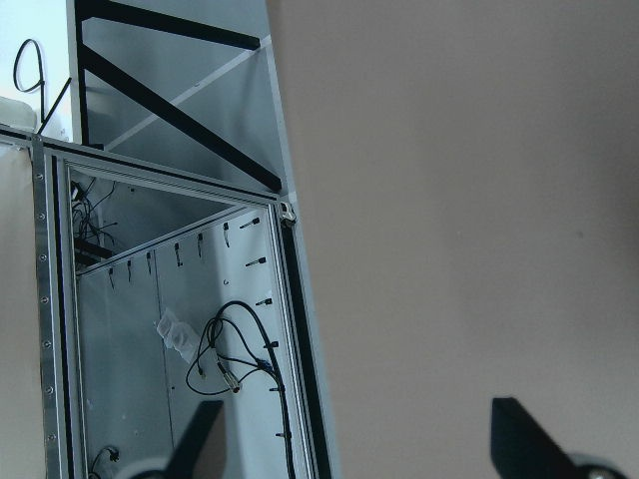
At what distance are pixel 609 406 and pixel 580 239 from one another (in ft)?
0.430

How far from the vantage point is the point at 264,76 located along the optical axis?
1.579 meters

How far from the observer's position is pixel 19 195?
0.876 metres

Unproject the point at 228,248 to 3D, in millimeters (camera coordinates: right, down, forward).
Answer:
(-293, 22, 1483)

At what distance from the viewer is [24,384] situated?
810 mm

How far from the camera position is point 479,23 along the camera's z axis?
0.432 metres

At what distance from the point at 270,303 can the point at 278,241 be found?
18.5cm

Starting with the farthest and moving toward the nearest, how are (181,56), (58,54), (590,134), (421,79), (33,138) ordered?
(181,56) > (58,54) > (33,138) > (421,79) > (590,134)

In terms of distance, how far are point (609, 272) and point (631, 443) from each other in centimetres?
12.9

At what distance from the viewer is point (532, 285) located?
0.393m

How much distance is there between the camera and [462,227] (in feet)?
1.404

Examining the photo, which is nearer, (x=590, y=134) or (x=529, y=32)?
(x=590, y=134)

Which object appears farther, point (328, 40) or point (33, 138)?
point (33, 138)

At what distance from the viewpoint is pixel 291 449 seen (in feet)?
4.152

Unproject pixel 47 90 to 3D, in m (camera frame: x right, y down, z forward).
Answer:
(-0.595, -0.332, 1.010)

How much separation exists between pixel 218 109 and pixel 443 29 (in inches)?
53.46

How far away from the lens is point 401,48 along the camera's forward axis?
1.549 ft

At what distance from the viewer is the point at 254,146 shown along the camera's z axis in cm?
157.0

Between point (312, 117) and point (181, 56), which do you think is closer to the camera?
point (312, 117)

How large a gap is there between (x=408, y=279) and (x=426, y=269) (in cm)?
2.1

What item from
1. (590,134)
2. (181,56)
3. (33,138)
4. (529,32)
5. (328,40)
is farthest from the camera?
(181,56)

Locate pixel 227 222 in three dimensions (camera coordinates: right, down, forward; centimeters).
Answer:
(-30.0, -6.5, 150.0)

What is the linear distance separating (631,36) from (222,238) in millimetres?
1278
